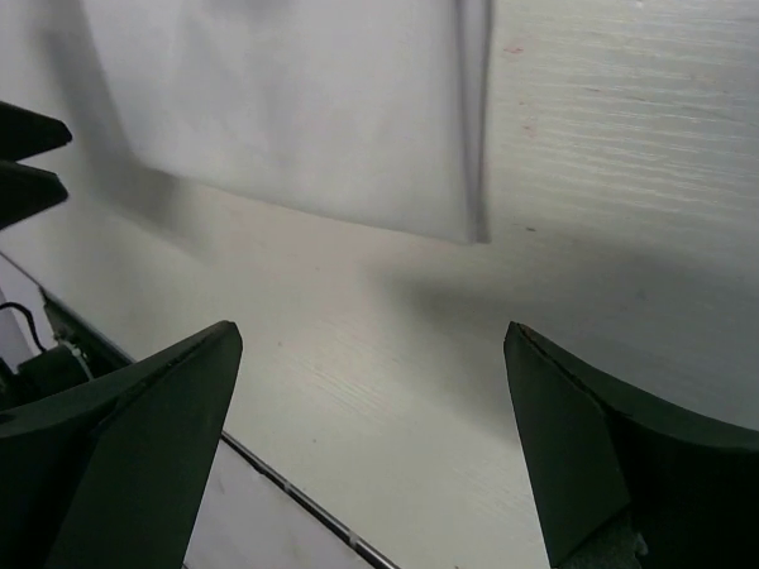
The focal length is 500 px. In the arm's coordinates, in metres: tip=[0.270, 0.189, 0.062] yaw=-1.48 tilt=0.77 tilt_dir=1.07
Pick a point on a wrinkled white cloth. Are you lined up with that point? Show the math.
Wrinkled white cloth: pixel (320, 91)
Spot straight below the gripper: (456, 277)
Error right in the image: about -0.063 m
Error up in the image: about 0.059 m
Image right, in the arm's axes = (cos(yaw), sin(yaw)) = (cos(-1.48), sin(-1.48)) = (0.091, -0.996)
Image up, in the arm's axes = (-sin(yaw), cos(yaw)) = (0.996, 0.091)
Move = error right * image right + error up * image up = -0.063 * (0.091, -0.996) + 0.059 * (0.996, 0.091) = (0.053, 0.068) m
Target = tip + move = (0.270, 0.189) + (0.053, 0.068) = (0.323, 0.257) m
Distance to move = sqrt(0.053^2 + 0.068^2) = 0.086 m
Lined up (within 0.02 m)? 0.086 >= 0.02, so no
